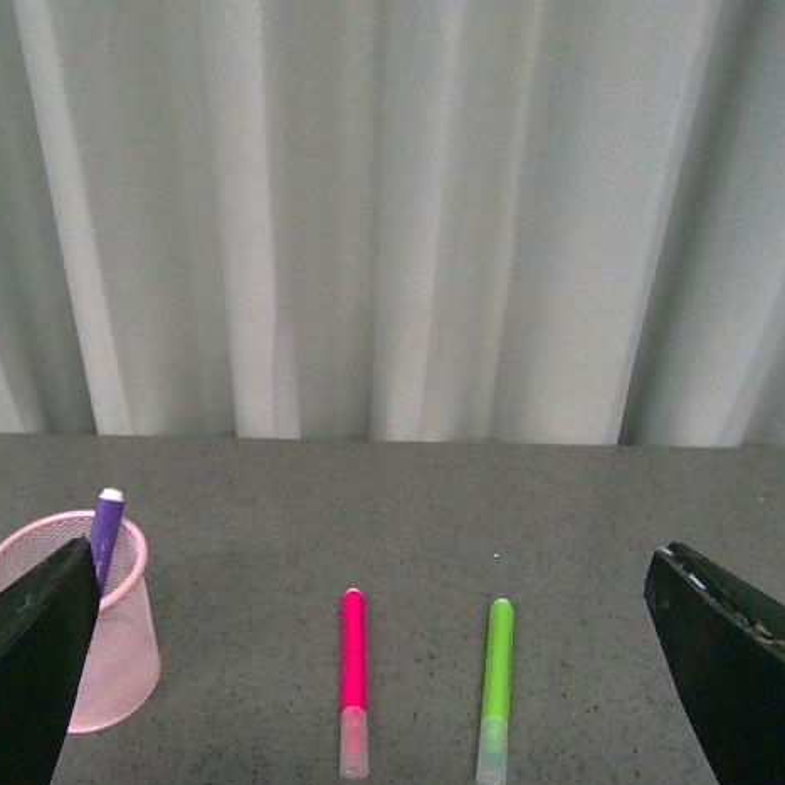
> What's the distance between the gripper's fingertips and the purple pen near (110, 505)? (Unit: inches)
about 9.6 inches
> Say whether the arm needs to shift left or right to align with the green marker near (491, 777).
right
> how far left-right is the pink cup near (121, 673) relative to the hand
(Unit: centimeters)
11.2 centimeters to the left
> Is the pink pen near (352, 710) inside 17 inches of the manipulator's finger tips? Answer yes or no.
yes
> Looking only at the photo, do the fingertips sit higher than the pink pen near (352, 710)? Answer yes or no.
yes
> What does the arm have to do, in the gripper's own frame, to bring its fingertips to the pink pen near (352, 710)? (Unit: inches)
0.7 inches to the right, then 10.8 inches down, then 6.8 inches forward
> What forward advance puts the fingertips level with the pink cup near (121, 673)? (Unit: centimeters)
about 17.3 centimeters
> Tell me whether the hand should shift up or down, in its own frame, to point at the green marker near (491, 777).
down
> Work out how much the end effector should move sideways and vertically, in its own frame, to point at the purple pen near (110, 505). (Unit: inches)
4.0 inches to the left, then 5.1 inches down
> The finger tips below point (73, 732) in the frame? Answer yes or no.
no
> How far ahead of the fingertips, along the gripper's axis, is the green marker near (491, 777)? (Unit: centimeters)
about 13.4 centimeters
